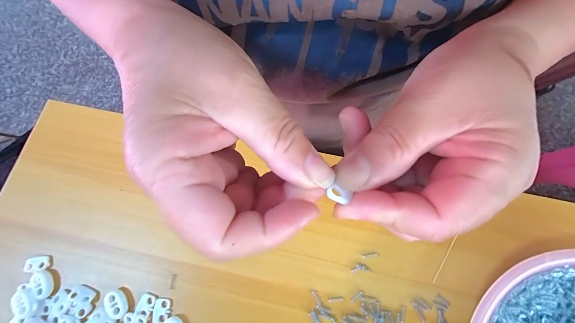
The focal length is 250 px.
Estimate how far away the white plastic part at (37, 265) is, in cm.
21.4
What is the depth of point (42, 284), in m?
0.205
